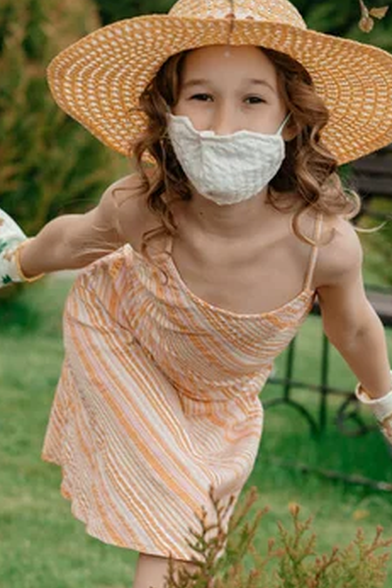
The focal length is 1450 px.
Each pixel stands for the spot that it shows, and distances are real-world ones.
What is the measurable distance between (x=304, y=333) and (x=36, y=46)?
2.44m

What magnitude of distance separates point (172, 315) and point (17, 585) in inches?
72.3

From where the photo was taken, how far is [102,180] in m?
8.47

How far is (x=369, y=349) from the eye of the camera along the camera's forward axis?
2827 millimetres

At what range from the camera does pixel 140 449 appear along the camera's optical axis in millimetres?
2705

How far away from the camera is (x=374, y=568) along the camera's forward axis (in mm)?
2081

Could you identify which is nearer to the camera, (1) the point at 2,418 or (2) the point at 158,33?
(2) the point at 158,33

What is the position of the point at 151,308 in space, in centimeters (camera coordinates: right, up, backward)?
(-9, -3, -280)

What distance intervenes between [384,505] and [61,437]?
8.44 feet

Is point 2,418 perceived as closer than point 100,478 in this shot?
No

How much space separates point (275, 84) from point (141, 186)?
1.09ft

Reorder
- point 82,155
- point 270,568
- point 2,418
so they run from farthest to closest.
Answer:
point 82,155 → point 2,418 → point 270,568

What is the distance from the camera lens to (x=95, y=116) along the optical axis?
295 centimetres

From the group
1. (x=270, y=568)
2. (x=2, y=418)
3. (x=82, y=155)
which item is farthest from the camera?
(x=82, y=155)

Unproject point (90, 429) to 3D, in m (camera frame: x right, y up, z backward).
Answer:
(-0.21, -0.27, -2.87)

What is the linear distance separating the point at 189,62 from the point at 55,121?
221 inches

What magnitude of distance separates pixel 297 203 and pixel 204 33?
390 mm

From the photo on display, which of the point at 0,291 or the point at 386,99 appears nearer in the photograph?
the point at 386,99

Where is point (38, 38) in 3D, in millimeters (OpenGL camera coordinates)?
(-894, 1447, -8188)

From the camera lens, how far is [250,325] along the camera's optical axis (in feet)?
8.86

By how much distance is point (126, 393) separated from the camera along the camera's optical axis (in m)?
2.78

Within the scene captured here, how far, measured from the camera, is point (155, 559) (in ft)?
8.68

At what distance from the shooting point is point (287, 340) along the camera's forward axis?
9.14 ft
